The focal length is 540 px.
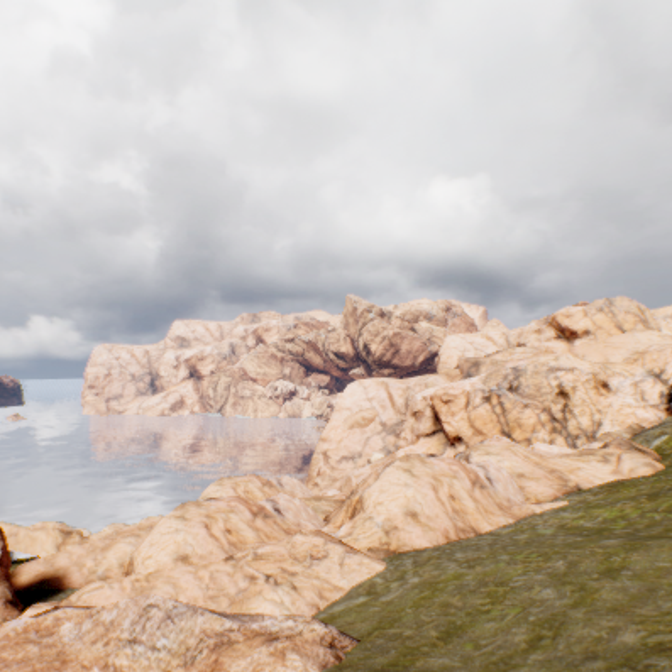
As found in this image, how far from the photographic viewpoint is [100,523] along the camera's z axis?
232ft

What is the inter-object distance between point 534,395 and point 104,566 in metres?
57.9

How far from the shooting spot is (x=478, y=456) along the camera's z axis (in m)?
52.7

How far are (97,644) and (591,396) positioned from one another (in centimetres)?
7107

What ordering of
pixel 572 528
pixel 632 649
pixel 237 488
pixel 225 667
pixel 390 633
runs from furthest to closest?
pixel 237 488 → pixel 572 528 → pixel 390 633 → pixel 225 667 → pixel 632 649

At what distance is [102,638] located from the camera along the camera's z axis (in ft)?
56.5

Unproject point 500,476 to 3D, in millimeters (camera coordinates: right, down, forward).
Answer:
(13369, 12003, 45327)

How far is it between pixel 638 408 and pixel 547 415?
1124 centimetres

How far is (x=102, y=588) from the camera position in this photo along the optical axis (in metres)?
24.1

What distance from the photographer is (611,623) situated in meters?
15.9

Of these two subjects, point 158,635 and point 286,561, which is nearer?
point 158,635

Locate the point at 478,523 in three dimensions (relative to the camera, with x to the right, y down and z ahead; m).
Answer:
(9.40, 12.90, 36.32)

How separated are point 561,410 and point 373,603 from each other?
57266 mm

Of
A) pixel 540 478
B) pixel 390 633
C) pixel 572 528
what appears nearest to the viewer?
pixel 390 633

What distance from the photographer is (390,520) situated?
34454mm

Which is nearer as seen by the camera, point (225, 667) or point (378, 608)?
point (225, 667)

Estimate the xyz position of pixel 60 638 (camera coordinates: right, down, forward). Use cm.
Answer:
(-1013, 1118, 1793)

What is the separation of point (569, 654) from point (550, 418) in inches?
2460

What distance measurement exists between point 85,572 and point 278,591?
78.4ft

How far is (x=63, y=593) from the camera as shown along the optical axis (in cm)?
3622

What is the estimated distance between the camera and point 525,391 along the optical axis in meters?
76.2

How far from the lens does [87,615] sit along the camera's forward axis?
1866cm
